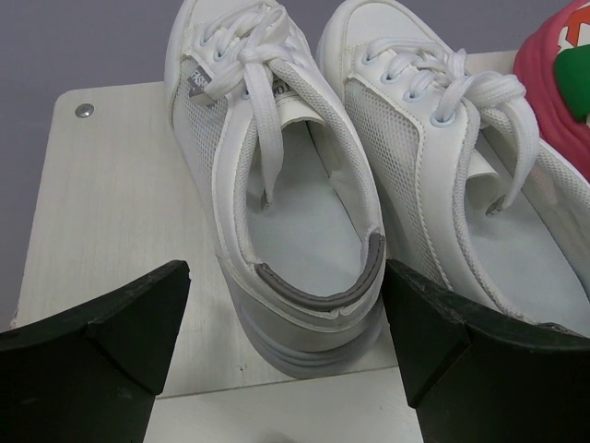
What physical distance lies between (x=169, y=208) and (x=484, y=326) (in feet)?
0.577

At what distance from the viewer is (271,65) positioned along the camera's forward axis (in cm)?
13.3

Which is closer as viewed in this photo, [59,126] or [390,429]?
[59,126]

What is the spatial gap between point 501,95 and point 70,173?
22.8 cm

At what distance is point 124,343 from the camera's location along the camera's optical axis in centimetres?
9.6

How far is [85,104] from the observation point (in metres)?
0.236

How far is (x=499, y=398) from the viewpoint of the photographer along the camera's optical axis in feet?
0.210

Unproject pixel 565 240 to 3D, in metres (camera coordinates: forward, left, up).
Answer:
(0.154, -0.115, -0.006)

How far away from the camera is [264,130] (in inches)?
5.01

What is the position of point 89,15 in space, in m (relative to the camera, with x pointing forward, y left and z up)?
(0.343, 0.199, 0.203)

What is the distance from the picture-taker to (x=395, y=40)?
174 millimetres

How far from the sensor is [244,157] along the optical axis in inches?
4.95

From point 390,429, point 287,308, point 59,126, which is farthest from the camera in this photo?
point 390,429

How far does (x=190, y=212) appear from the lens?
0.676 ft

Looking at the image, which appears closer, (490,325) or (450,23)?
(490,325)

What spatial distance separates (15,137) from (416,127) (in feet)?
1.148

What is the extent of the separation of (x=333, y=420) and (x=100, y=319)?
45.8 centimetres
